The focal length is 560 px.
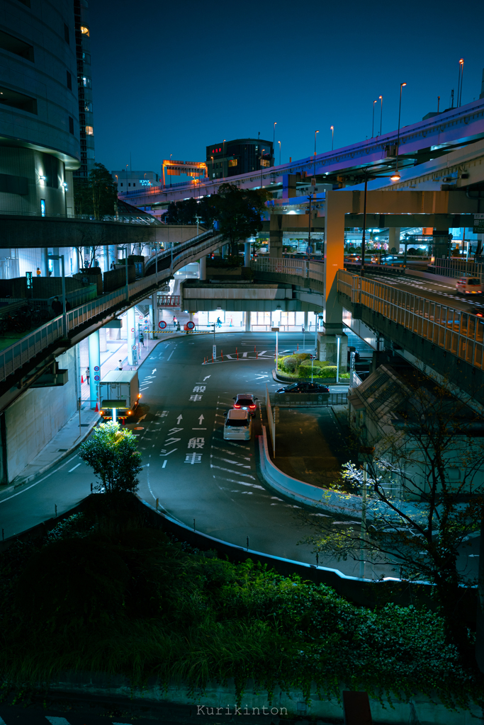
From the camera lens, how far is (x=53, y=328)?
70.4ft

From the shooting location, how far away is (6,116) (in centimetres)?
3331

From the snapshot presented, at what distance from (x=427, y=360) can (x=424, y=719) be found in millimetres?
8793

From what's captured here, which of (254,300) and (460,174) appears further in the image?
(254,300)

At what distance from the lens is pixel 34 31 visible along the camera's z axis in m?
35.1

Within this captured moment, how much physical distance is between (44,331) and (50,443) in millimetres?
7523

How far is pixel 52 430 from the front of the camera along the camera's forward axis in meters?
26.6

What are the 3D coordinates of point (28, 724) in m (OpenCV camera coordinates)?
(-3.46, 5.89, 9.17)

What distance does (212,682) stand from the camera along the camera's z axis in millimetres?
9703

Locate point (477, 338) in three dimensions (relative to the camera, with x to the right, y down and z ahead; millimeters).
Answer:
(5386, -542, 12891)

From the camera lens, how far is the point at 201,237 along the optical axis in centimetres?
6575

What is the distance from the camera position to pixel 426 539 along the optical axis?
11133mm

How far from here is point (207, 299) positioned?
47.1m

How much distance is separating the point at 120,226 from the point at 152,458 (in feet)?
109

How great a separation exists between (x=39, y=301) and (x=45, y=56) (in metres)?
19.6

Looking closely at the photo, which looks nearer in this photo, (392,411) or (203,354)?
(392,411)

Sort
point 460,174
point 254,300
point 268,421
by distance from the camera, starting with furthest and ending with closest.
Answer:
point 254,300
point 460,174
point 268,421

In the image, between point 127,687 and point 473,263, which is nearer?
point 127,687

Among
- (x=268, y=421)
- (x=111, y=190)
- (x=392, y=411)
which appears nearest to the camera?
(x=392, y=411)

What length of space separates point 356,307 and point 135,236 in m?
38.8

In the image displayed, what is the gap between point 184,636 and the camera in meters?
11.0

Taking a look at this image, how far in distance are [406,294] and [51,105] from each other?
1224 inches

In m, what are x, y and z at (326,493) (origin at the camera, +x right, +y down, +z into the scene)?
(2.24, 3.50, 15.02)
